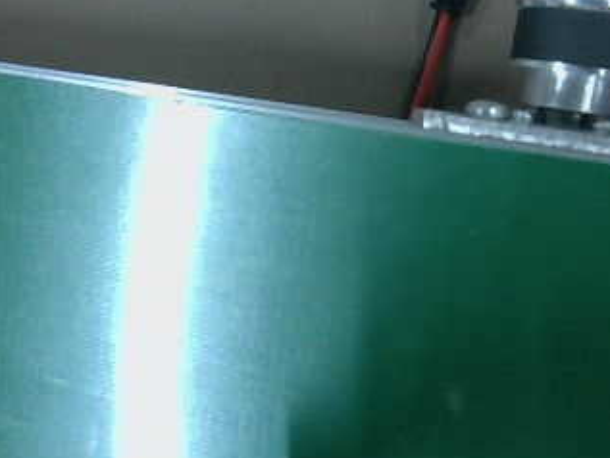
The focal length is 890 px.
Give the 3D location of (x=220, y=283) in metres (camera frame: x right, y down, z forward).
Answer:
(-0.016, 0.010, 0.166)

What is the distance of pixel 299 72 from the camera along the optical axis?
0.228 meters

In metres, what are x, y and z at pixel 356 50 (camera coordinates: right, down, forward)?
(0.013, -0.045, 0.223)

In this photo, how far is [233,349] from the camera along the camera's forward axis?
0.167 metres

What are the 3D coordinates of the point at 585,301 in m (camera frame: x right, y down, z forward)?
(0.047, 0.012, 0.147)

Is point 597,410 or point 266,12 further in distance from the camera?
point 266,12

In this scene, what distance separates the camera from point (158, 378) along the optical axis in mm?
172

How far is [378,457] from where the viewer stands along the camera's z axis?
161 millimetres

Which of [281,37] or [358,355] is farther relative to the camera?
[281,37]

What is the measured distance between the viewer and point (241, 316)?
0.544 ft

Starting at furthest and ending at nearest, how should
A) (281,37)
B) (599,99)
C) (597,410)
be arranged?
(281,37), (599,99), (597,410)

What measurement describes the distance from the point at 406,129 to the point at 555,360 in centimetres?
4.7

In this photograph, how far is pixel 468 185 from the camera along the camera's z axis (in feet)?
0.492

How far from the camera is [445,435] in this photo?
157mm

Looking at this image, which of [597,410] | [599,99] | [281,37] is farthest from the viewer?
[281,37]

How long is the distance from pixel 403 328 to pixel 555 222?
3.2 centimetres

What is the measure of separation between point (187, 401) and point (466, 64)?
10.5 cm

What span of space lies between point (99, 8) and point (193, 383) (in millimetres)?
119

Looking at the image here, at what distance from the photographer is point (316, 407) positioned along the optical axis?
0.164 m

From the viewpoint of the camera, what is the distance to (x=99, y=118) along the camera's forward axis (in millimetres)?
169

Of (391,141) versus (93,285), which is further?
(93,285)

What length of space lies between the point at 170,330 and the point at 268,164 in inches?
1.48
